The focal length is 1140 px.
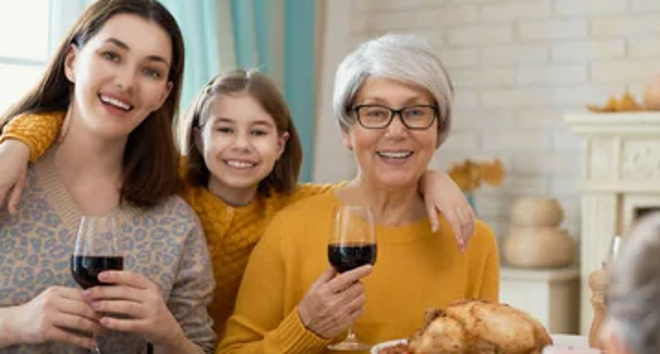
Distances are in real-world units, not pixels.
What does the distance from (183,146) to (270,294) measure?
1.65ft

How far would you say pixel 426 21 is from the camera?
557cm

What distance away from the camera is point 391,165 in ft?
8.78

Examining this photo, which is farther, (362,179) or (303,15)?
(303,15)

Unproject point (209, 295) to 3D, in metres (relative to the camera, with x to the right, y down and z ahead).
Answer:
(-0.28, 0.28, 2.65)

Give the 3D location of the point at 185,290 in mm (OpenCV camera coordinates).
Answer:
(-332, 260, 2623)

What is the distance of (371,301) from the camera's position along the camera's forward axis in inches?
104

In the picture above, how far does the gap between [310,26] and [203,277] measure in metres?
2.82

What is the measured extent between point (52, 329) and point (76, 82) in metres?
0.66

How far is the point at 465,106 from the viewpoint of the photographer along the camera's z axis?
5.40 metres

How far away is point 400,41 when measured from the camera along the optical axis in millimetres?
2686

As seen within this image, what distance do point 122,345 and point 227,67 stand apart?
93.4 inches

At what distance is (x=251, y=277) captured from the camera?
2640 millimetres

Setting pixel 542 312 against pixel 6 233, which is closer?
pixel 6 233

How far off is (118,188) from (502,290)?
2.56m

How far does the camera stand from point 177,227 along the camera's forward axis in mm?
2627

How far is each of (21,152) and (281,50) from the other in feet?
9.01

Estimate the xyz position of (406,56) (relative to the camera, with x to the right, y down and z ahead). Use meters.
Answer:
(0.18, -0.28, 2.67)

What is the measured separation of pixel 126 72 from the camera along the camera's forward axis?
256 cm

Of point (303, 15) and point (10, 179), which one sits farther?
point (303, 15)

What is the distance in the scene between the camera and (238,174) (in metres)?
2.70
